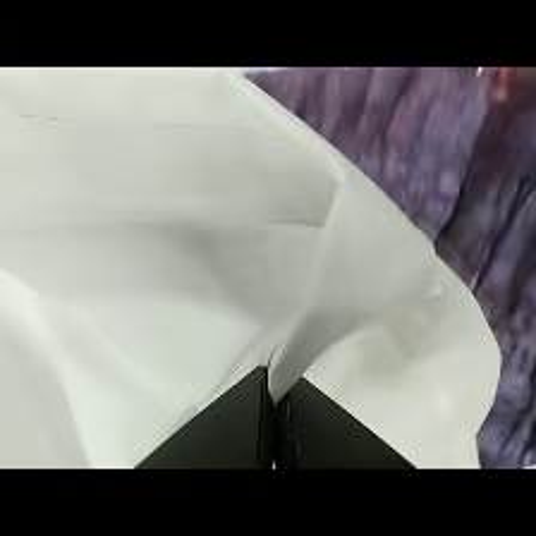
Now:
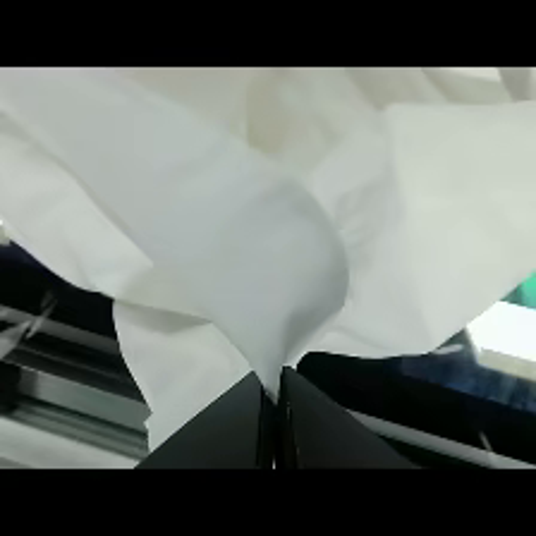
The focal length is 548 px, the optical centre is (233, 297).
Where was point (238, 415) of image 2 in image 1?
on the gripper
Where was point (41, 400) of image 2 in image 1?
out of view
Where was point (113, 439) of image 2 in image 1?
out of view
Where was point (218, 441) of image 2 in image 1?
on the gripper
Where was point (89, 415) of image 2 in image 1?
out of view
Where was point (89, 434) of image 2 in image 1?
out of view
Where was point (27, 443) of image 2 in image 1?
out of view
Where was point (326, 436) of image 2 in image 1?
on the gripper
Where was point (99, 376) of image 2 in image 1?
out of view
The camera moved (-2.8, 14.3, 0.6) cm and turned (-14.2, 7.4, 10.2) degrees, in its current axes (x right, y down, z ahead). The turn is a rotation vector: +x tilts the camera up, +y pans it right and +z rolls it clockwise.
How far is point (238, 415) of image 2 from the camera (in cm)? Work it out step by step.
In image 1: it moves with the camera, so can't triangulate
Estimated depth: about 12.8 cm
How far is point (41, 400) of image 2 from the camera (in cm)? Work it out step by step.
In image 1: out of view, so can't triangulate
Estimated depth: about 41.1 cm
